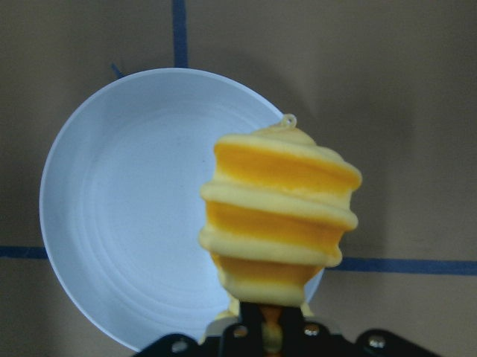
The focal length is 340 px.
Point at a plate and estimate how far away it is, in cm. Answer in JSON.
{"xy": [130, 161], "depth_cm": 25.4}
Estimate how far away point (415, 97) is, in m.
0.223
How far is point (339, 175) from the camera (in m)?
0.125
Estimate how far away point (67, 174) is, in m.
0.247
